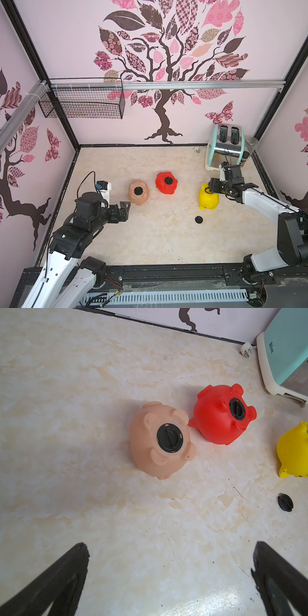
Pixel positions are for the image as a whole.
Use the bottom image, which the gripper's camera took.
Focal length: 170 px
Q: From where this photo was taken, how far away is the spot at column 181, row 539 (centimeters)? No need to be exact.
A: about 31 cm
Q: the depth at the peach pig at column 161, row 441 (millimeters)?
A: about 257 mm
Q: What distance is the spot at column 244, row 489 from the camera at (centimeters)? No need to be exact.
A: about 37 cm
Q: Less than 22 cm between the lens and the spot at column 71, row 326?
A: no
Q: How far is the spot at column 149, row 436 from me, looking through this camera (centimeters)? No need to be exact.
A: about 25 cm
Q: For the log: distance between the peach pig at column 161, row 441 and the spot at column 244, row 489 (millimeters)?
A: about 236 mm
